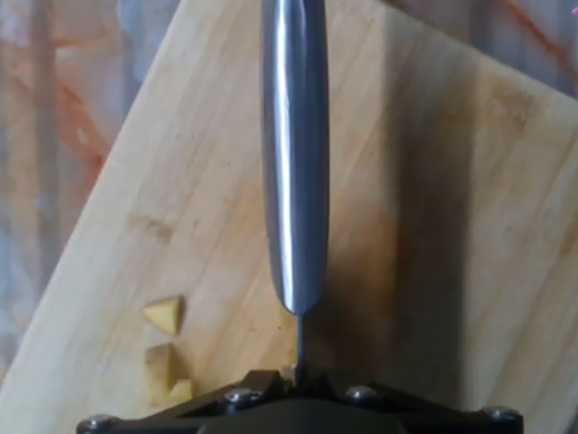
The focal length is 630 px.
Prompt: Depth estimate for the surface at (31, 280), please.
(1) 29.7 cm
(2) 50.1 cm
Response: 1

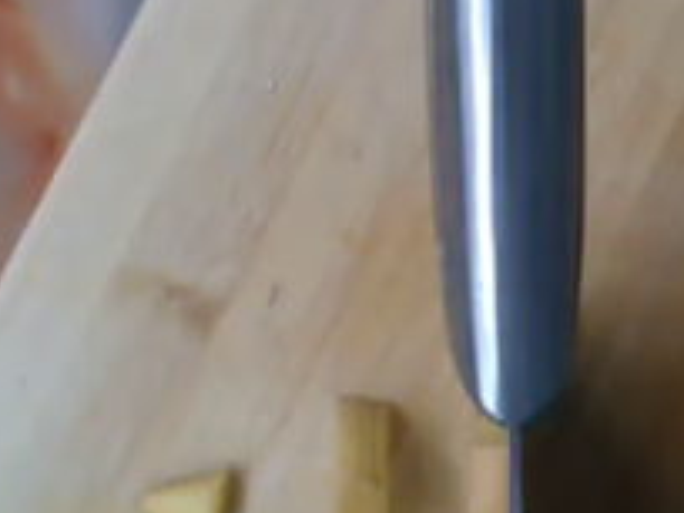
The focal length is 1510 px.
Prompt: Depth estimate for the surface at (601, 199), please.
(1) 44.0 cm
(2) 27.5 cm
Response: 2

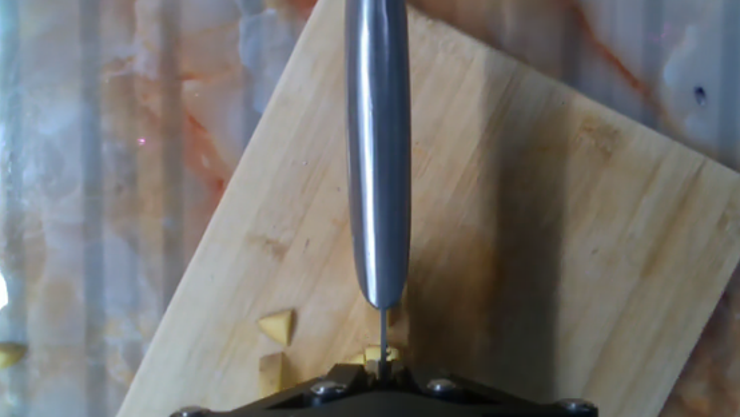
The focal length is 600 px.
Prompt: Depth estimate for the surface at (677, 214), please.
(1) 28.4 cm
(2) 40.9 cm
(3) 58.8 cm
Response: 1

